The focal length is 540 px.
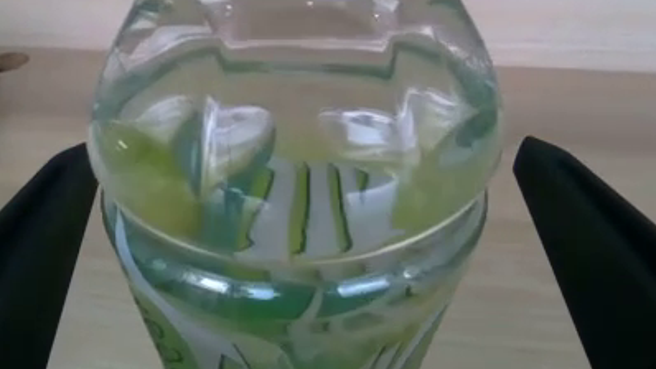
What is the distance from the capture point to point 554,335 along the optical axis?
0.279 metres

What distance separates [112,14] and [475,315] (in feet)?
1.331

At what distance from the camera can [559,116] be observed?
1.463ft

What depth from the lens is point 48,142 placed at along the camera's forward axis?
40.4cm

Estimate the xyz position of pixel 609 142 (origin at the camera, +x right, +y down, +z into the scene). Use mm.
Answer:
(207, -31, 421)

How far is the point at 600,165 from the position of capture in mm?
399

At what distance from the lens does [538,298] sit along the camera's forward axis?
29.9 centimetres

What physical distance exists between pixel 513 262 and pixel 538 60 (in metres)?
0.221

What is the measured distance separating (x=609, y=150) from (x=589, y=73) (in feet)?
0.300

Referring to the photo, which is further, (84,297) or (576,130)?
(576,130)

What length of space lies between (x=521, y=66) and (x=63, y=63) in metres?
0.424

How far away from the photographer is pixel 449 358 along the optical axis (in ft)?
0.868

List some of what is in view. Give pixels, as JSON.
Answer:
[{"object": "bottle", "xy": [290, 213]}]

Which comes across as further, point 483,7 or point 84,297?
point 483,7

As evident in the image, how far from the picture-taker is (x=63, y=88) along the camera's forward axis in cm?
47.3

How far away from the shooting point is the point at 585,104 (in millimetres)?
453

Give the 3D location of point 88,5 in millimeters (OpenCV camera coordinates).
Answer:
(-222, -166, 475)
